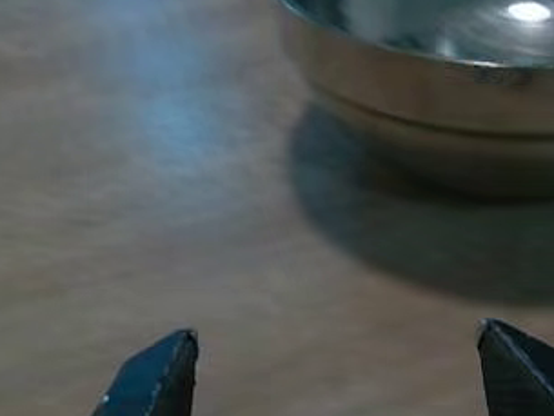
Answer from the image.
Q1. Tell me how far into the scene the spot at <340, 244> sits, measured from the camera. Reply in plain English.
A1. The photo places the spot at <340, 244> at a depth of 9.4 inches.

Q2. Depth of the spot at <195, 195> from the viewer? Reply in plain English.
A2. The estimated depth of the spot at <195, 195> from the camera is 10.6 inches.

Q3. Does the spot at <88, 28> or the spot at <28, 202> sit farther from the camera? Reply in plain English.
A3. Of the spot at <88, 28> and the spot at <28, 202>, the one farther from the camera is the spot at <88, 28>.

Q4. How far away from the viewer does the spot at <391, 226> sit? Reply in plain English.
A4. The z-distance from the camera to the spot at <391, 226> is 9.5 inches.

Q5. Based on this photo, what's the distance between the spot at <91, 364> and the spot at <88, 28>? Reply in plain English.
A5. The segment joining the spot at <91, 364> and the spot at <88, 28> has a length of 9.7 inches.

